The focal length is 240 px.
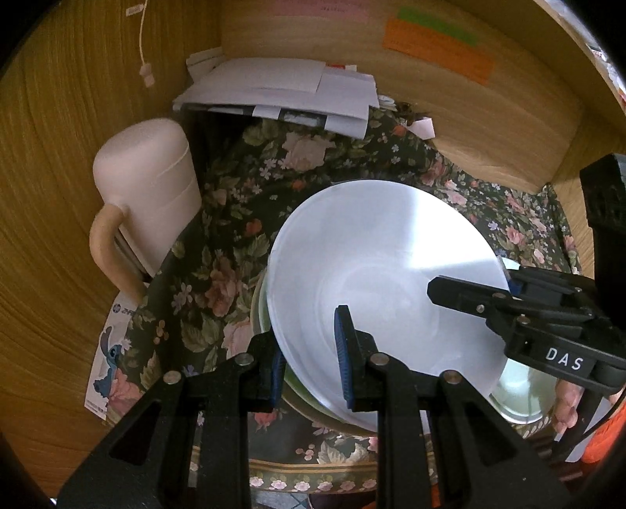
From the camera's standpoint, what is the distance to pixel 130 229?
14.2cm

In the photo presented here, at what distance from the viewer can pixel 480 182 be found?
0.419 meters

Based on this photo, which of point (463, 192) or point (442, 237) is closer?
point (442, 237)

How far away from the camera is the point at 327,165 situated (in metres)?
0.293

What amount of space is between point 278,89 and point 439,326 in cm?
25.5

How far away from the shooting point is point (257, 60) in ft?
0.821

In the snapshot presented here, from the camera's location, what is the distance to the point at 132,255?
0.550 feet

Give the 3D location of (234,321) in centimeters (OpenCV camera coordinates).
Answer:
(-6.8, 5.8, 19.1)

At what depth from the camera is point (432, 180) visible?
0.379 m

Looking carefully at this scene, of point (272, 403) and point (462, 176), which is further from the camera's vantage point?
point (462, 176)

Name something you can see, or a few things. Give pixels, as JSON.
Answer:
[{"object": "pale green bowl", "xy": [265, 324]}, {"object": "tan handle", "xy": [105, 242]}]

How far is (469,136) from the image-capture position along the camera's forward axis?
14.31 inches

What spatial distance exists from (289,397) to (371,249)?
0.334ft

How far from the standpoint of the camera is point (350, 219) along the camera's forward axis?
139 millimetres

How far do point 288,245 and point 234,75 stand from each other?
253 millimetres

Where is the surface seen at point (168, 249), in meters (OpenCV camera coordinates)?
(-0.118, -0.003, 0.170)

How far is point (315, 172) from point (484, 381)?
290 millimetres

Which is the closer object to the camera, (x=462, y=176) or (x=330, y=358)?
(x=330, y=358)
